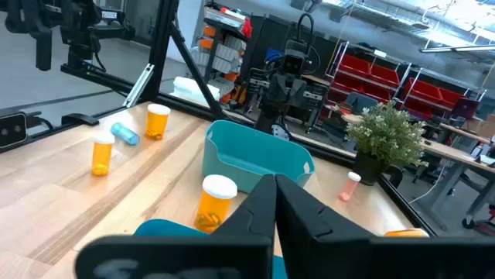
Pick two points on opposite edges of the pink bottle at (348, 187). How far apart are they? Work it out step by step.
Actual span: about 6.5 cm
Edges: (342, 200), (355, 174)
Span in the image = sqrt((355 - 342)^2 + (200 - 174)^2) = 29 px
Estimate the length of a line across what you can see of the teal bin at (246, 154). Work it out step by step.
Actual span: about 18.0 cm
Edges: (205, 145), (306, 180)
Span in the image = sqrt((306 - 205)^2 + (180 - 145)^2) = 107 px
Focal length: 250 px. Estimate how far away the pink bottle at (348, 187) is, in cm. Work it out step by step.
Depth = focal length * actual span / span in the image = 250 * 6.5 / 29 = 56.0 cm
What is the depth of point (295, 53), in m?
0.575
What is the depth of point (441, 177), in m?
2.969
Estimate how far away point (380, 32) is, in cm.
441.7
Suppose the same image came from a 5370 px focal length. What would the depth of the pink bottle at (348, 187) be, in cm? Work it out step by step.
Depth = focal length * actual span / span in the image = 5370 * 6.5 / 29 = 1203.6 cm
